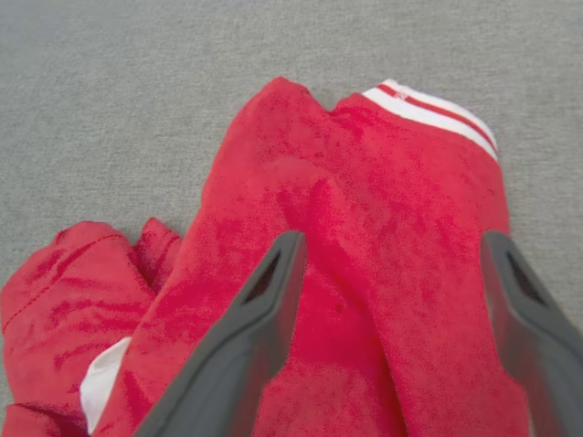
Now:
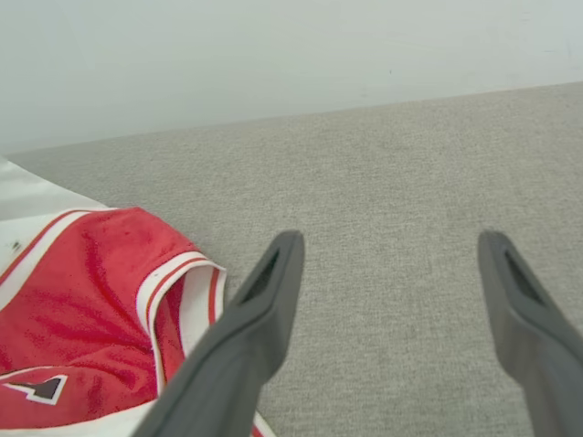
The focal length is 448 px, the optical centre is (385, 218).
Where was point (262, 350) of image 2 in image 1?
on the gripper
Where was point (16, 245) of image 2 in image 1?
moved
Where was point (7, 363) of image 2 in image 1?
moved
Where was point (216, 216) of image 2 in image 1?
[230, 84]
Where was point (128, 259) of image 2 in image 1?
moved
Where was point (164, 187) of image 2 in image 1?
[165, 39]
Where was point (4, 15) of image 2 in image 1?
out of view
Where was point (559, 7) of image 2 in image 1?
out of view
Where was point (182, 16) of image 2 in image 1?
out of view
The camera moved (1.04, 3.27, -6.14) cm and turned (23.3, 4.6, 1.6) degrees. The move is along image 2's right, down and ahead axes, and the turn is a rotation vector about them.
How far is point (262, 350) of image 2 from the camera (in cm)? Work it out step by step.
In image 1: it moves with the camera, so can't triangulate
Depth ≈ 8.2 cm
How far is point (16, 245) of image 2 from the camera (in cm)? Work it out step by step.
In image 1: it moved, so can't triangulate
Depth ≈ 24.8 cm
